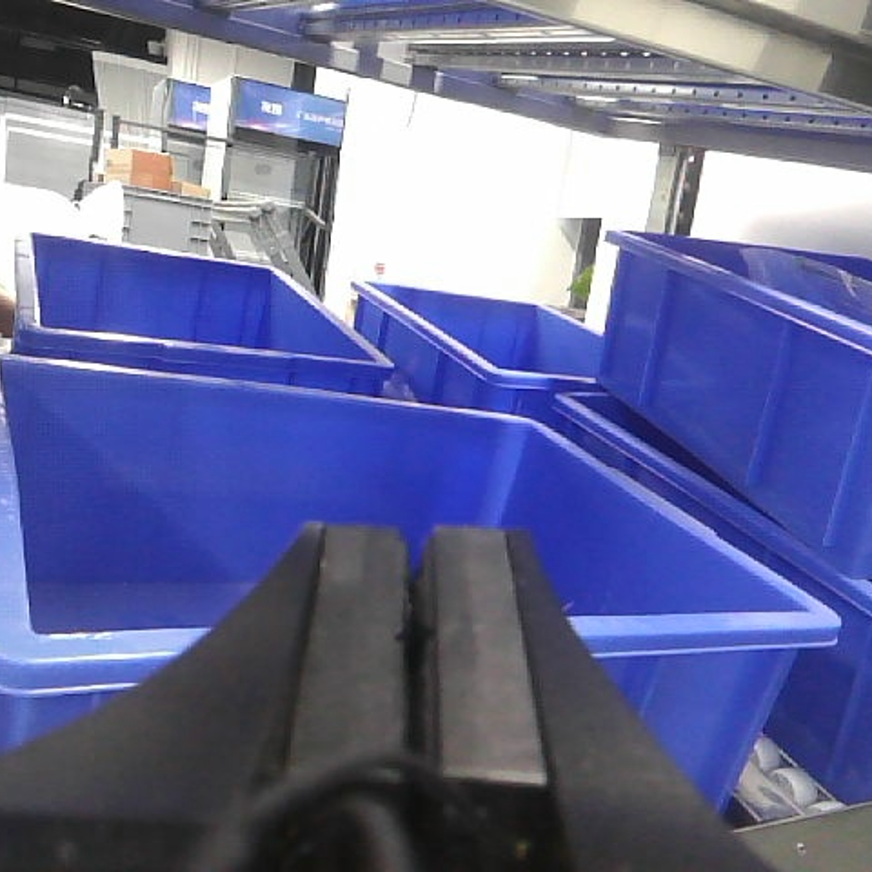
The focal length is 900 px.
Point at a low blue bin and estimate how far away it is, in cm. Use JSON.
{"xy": [852, 431], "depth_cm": 63.6}
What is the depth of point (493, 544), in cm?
11.5
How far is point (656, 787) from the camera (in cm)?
7.3
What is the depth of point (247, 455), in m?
0.711
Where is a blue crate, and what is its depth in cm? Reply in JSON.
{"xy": [97, 300], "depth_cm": 121.7}
